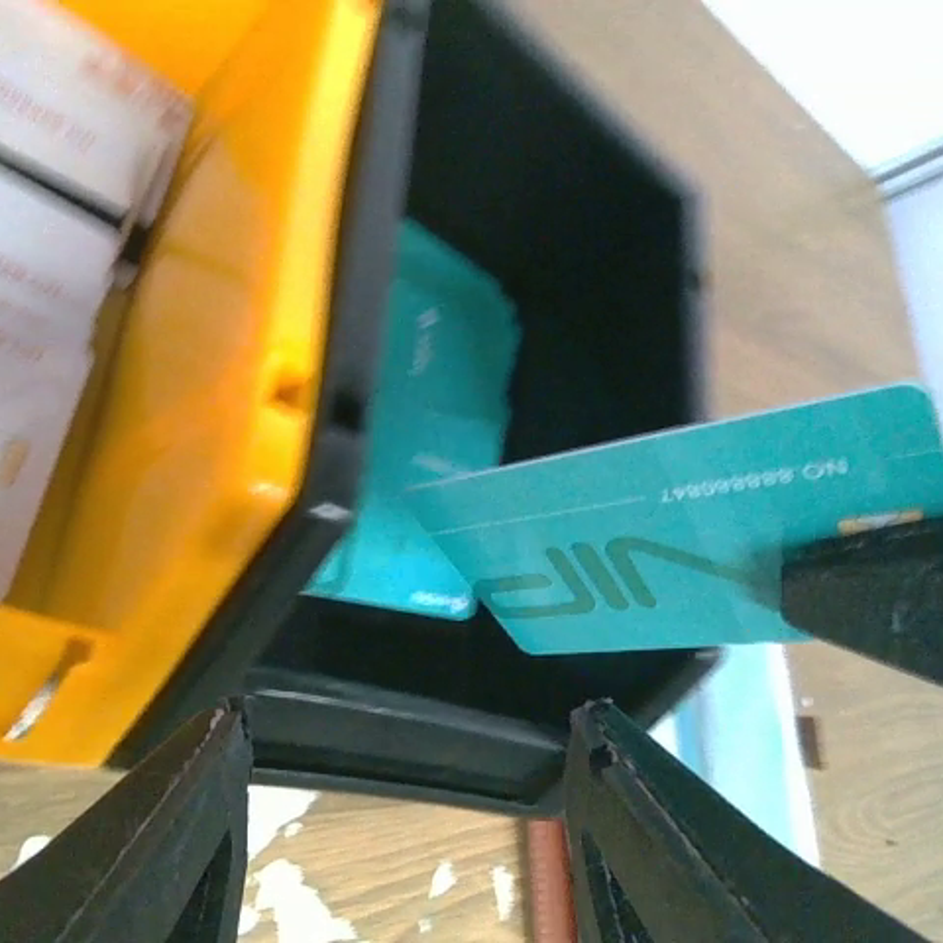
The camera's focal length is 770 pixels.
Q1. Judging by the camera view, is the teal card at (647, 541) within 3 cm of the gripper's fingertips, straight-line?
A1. No.

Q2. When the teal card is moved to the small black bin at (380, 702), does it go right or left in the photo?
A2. Left.

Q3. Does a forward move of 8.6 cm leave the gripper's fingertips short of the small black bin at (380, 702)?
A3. No.

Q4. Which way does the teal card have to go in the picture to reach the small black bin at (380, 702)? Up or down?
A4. Down.

